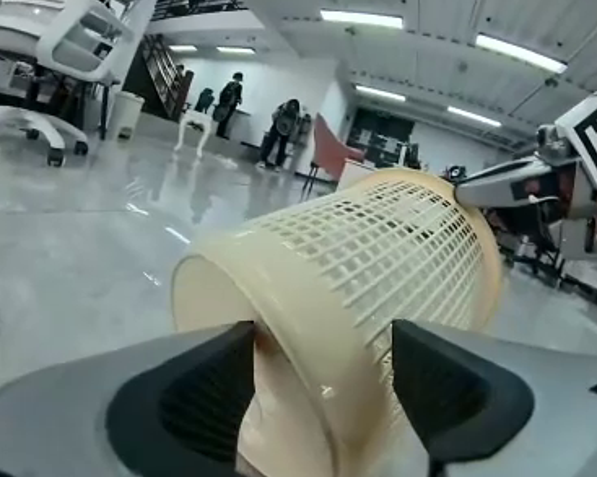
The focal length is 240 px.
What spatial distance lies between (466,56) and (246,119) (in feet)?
15.093

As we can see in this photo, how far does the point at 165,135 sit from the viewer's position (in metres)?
3.125

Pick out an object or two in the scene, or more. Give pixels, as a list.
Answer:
- white office chair (49, 2)

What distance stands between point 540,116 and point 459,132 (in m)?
1.939

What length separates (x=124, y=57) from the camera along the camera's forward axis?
1925 mm

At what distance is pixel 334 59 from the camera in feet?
14.060

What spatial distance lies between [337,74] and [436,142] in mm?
2902

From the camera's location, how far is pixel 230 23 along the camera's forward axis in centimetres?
395.3

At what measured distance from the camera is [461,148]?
494.3 centimetres

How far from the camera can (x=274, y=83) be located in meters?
4.792

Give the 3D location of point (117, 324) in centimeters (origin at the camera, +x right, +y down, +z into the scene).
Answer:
(-21.2, 10.5, 25.7)

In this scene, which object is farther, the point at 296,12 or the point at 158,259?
the point at 296,12

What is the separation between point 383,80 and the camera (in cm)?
465.0

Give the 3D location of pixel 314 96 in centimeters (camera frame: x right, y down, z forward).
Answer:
(29.6, -296.7, 462.4)

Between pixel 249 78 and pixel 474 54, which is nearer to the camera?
pixel 474 54

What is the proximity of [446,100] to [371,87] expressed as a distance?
5.698 feet

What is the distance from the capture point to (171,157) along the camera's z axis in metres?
1.766

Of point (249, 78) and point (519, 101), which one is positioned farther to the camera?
point (249, 78)
